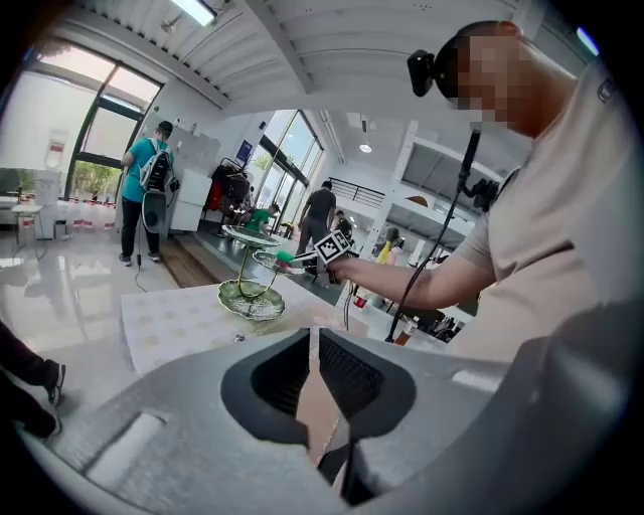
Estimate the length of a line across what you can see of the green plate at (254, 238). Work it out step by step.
Physical size: about 15.5 cm
Opposite edges: (223, 230), (277, 245)
Size in pixels = sqrt((277 - 223)^2 + (245 - 230)^2) = 56 px
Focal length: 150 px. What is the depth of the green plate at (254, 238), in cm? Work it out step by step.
Distance = focal length * physical size / size in pixels = 150 * 15.5 / 56 = 41.5 cm
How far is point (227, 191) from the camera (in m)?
2.534
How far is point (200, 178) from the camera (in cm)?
199.6
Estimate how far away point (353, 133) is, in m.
4.856
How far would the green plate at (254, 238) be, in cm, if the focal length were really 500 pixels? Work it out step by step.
Distance = focal length * physical size / size in pixels = 500 * 15.5 / 56 = 138.4 cm
